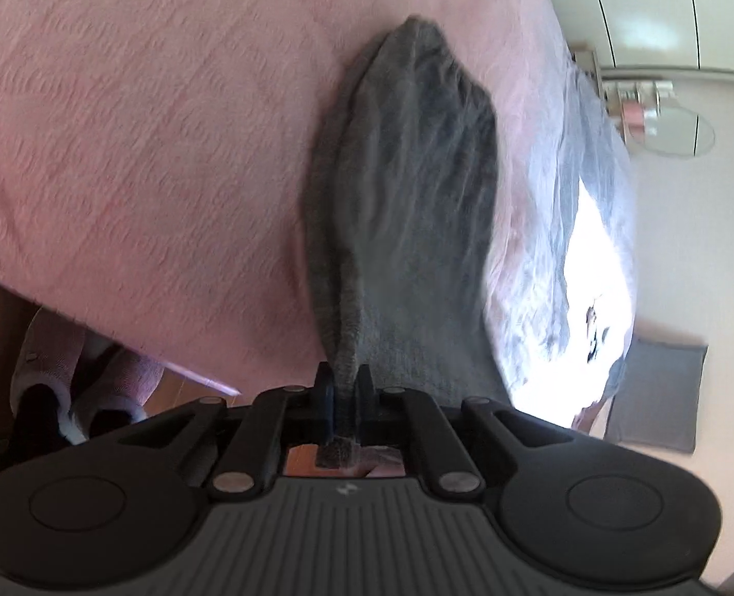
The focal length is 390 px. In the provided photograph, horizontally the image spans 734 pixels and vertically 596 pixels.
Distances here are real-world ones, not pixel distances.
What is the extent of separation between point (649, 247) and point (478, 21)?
1.500 m

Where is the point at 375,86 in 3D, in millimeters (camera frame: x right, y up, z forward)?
(8, 149, 242)

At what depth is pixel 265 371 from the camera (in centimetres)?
20.2

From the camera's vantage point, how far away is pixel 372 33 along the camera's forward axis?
25.2 cm

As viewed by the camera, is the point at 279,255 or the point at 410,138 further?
the point at 410,138

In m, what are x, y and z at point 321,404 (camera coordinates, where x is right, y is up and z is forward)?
(-0.012, -0.030, 0.103)

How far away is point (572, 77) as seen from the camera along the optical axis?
1.049 metres

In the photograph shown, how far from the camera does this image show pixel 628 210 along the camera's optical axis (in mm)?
1105

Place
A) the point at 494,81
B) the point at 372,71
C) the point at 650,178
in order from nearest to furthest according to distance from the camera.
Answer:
the point at 372,71 → the point at 494,81 → the point at 650,178

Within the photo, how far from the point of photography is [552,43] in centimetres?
81.4

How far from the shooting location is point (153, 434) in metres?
0.076

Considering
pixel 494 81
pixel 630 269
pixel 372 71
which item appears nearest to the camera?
pixel 372 71

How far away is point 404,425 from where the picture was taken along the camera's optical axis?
9.4 cm

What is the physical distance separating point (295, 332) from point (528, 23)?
851 mm

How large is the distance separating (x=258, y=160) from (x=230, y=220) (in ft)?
0.119

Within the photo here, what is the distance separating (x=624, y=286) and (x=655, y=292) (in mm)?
503

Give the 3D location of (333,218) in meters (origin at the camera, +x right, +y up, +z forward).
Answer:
(-0.019, 0.045, 0.213)

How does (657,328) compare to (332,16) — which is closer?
(332,16)

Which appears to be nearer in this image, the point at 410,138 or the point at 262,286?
the point at 262,286

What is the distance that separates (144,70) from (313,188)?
0.117 meters

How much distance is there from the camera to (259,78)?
6.91 inches

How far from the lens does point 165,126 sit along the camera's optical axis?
14.2 centimetres

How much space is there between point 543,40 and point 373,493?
1.063 meters
